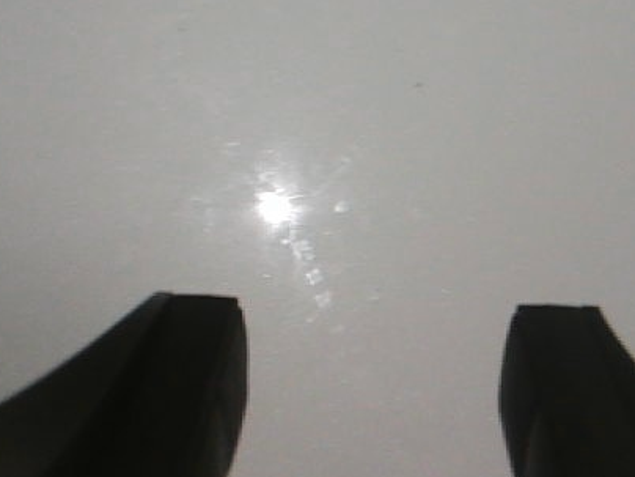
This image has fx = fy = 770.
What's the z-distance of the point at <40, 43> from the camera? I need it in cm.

54.8

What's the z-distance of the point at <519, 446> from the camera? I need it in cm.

10.3

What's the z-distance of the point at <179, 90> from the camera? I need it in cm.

52.1

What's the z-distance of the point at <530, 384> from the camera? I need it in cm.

9.6

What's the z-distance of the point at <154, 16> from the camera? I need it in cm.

54.7

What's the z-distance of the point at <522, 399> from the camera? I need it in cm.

10.1

